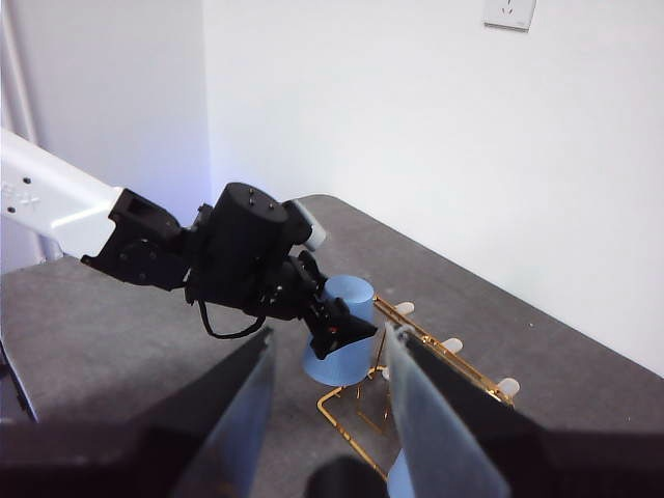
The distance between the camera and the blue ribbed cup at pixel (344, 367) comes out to 520 millimetres.
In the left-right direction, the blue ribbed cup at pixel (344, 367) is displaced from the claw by 5 millimetres to the right.
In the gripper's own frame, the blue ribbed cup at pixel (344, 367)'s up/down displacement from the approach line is 241 millimetres down.
